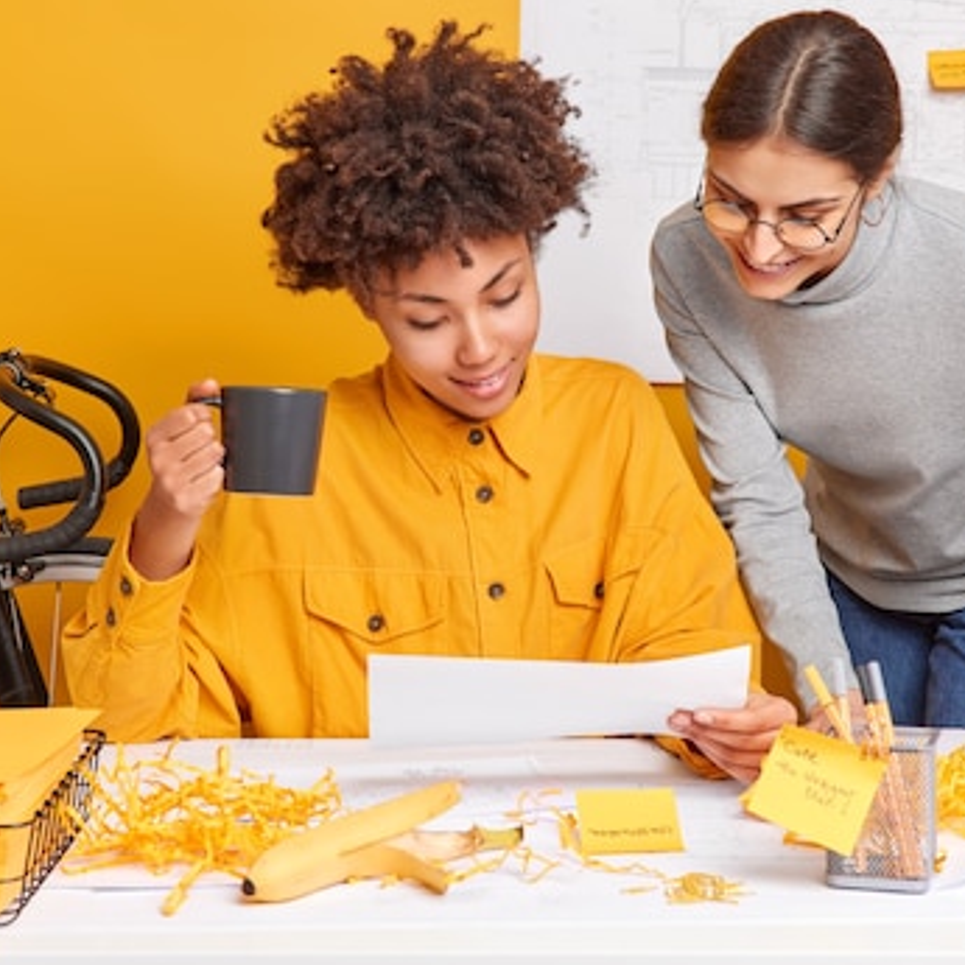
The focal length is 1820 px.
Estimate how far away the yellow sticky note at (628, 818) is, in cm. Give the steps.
Endpoints: (574, 823), (680, 819)
Actual size ≈ 7.8 cm
Apparent size = √((680 - 574)² + (823 - 819)²) = 106 px
Depth = focal length · actual size / apparent size = 1820 · 7.8 / 106 = 133.9 cm
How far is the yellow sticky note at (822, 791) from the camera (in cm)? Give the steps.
Endpoints: (760, 765), (871, 809)
Actual size ≈ 8.0 cm
Apparent size = √((871 - 760)² + (809 - 765)²) = 119 px
Depth = focal length · actual size / apparent size = 1820 · 8.0 / 119 = 122.4 cm
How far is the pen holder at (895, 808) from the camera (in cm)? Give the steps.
Endpoints: (898, 729), (897, 893)
Actual size ≈ 11.0 cm
Apparent size = √((898 - 897)² + (893 - 729)²) = 164 px
Depth = focal length · actual size / apparent size = 1820 · 11.0 / 164 = 122.1 cm
